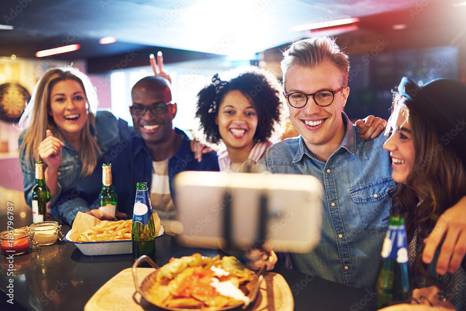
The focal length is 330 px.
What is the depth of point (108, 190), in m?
1.683
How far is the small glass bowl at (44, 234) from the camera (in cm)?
145.6
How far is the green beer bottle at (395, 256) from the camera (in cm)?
78.9
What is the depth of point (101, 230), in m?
1.345
